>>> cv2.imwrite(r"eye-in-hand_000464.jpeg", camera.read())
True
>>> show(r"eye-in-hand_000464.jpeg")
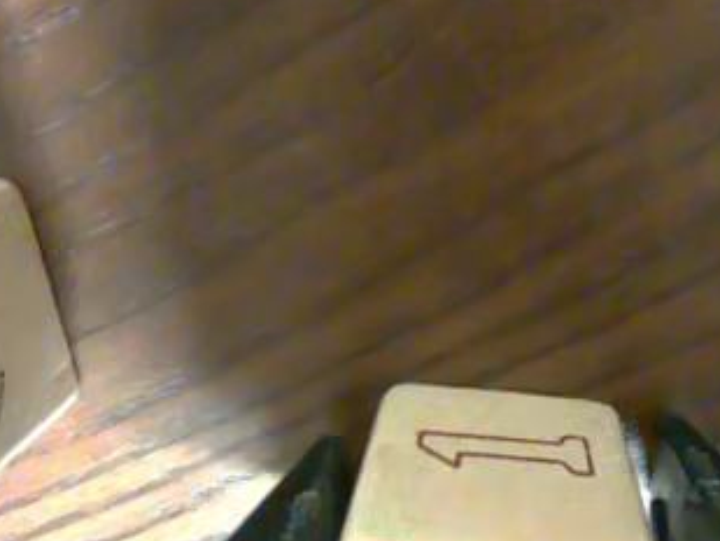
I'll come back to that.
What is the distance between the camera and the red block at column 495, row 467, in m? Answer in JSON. {"answer_m": 0.082}
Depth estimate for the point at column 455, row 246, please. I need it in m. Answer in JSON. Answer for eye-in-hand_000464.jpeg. {"answer_m": 0.090}
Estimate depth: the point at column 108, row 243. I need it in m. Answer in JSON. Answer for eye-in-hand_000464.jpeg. {"answer_m": 0.098}
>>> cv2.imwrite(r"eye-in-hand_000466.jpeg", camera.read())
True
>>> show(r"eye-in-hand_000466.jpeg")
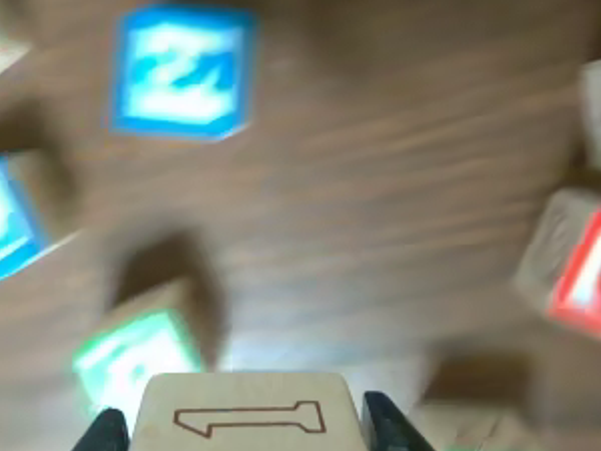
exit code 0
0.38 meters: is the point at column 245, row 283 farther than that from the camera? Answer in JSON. {"answer": false}
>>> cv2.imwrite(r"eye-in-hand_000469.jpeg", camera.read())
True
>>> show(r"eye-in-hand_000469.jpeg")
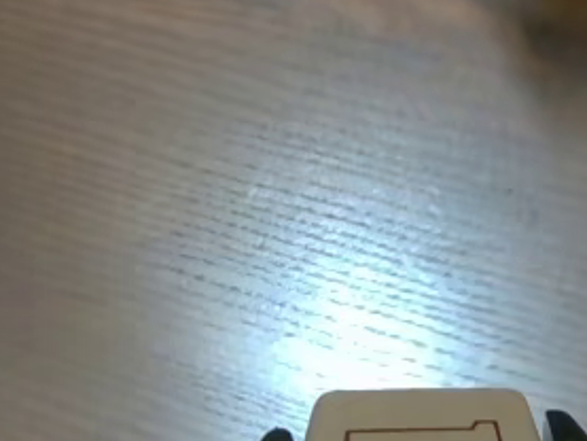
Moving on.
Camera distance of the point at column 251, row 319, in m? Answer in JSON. {"answer_m": 0.208}
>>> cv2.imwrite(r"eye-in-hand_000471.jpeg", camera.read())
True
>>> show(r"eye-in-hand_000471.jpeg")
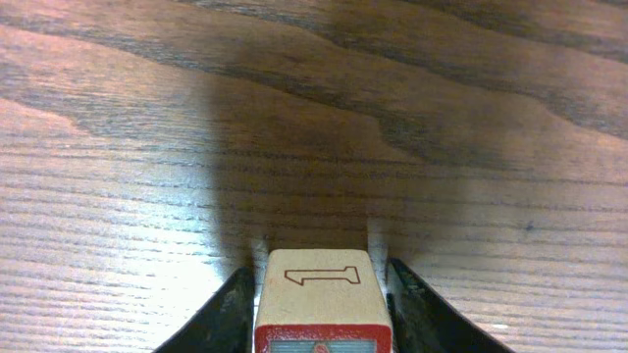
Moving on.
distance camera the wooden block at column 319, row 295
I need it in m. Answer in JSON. {"answer_m": 0.077}
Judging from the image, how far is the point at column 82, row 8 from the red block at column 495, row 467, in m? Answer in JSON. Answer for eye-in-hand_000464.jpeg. {"answer_m": 0.069}
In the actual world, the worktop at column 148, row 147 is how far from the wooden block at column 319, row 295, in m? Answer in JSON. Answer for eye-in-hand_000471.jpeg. {"answer_m": 0.059}
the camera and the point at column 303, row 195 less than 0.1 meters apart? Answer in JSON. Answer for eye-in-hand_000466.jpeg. {"answer": false}
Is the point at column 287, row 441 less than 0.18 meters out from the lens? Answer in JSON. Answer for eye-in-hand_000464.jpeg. {"answer": true}
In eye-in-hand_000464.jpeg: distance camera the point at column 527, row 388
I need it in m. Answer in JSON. {"answer_m": 0.095}
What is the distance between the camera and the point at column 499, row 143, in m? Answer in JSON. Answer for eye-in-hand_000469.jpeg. {"answer_m": 0.170}
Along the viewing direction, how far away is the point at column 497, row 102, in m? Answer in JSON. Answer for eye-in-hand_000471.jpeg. {"answer_m": 0.082}
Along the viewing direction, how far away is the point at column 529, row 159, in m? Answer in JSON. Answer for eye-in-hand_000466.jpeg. {"answer_m": 0.199}
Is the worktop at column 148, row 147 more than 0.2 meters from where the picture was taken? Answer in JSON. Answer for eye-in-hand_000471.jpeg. {"answer": false}
